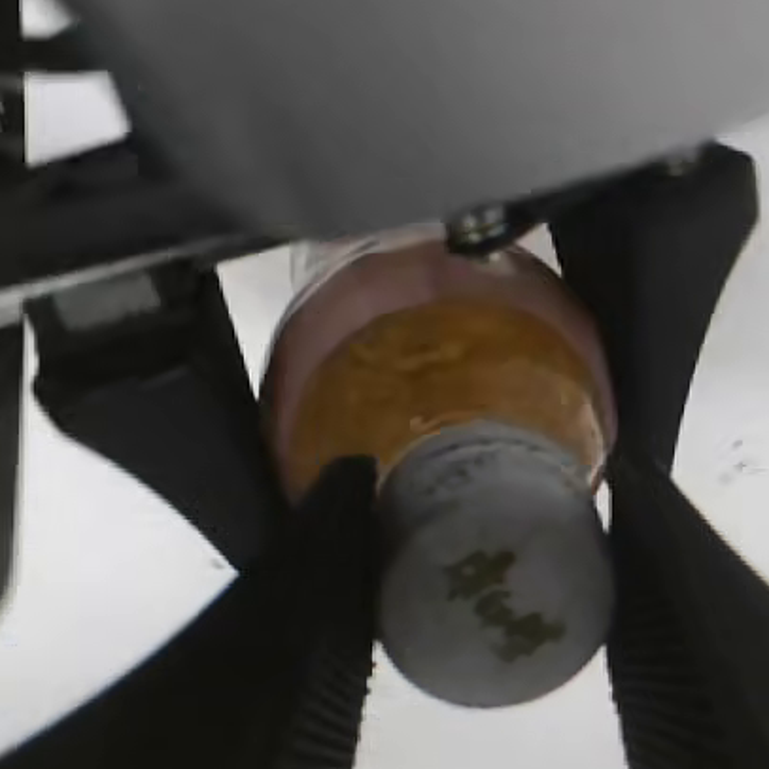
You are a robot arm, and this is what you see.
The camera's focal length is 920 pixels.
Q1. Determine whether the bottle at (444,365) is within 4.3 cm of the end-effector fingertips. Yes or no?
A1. Yes

